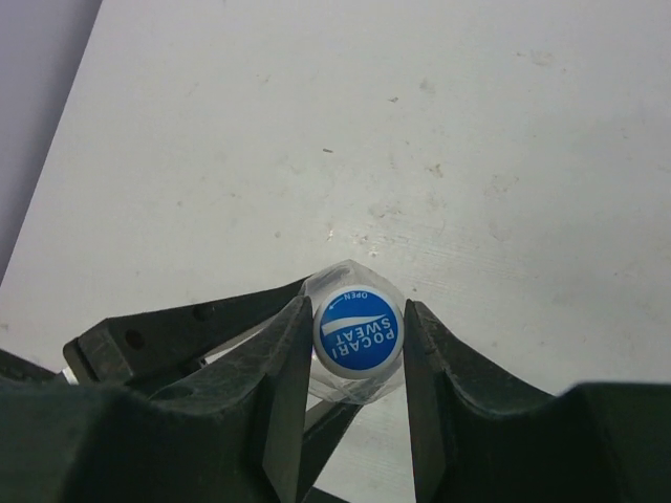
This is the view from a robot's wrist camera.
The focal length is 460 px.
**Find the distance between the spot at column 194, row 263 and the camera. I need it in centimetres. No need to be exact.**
The camera is 55 centimetres from the spot at column 194, row 263.

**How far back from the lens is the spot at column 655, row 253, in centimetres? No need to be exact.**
Around 40 centimetres.

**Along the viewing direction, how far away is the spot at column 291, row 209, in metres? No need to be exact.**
I'd estimate 0.52 metres.

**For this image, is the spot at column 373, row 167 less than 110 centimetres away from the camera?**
yes

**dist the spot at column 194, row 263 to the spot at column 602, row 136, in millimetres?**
That's roughly 463 millimetres.

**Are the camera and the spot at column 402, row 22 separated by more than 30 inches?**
no

